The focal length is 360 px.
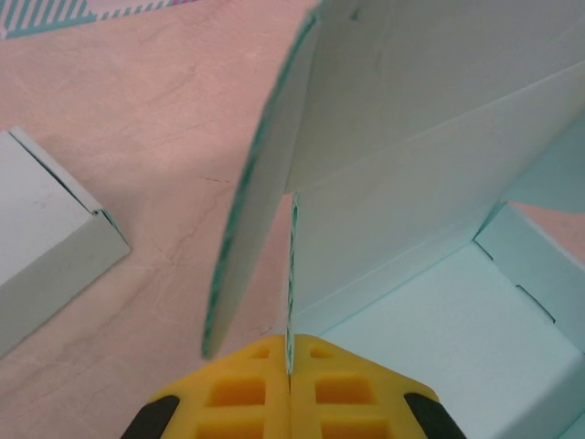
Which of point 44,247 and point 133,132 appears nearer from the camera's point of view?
point 44,247

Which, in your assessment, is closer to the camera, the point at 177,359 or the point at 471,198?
the point at 471,198

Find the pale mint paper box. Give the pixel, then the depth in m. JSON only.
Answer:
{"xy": [439, 347], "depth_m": 0.189}

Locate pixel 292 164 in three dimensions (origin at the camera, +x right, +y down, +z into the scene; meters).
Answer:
(0.001, -0.011, 0.070)

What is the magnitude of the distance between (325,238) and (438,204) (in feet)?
0.187

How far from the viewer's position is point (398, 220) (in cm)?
12.6

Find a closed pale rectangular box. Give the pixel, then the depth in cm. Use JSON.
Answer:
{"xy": [46, 248], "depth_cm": 17.9}

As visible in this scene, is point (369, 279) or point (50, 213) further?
point (50, 213)

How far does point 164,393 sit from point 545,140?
166 millimetres

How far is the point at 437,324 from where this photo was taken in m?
0.196

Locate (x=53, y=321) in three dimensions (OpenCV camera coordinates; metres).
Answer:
(-0.132, 0.057, 0.201)

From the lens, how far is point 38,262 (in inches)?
6.97

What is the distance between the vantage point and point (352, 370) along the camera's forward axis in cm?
7.1

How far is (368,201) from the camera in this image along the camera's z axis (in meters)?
0.102

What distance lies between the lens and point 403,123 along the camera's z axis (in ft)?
0.269

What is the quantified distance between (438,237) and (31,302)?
21.0cm

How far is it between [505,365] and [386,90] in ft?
0.586

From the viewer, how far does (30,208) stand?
0.192m

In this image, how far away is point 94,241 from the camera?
0.197m
